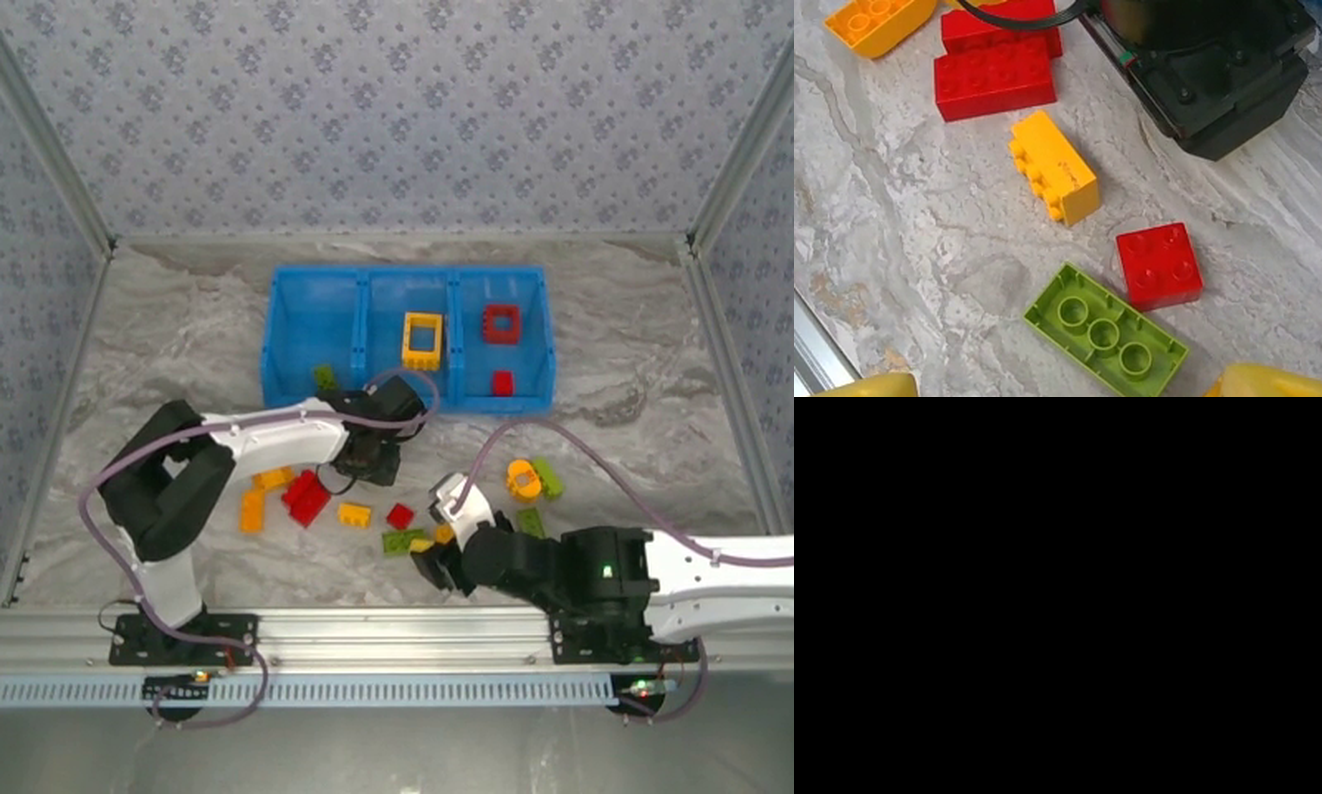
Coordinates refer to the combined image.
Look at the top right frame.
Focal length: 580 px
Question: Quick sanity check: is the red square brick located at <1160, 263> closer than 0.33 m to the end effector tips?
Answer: yes

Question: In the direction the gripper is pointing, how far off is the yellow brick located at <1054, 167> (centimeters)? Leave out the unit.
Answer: 17.2

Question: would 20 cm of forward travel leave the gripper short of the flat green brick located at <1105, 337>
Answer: no

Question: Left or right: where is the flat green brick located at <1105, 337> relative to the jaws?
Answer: right

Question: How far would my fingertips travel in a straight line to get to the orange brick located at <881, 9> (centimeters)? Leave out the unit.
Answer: 30.9

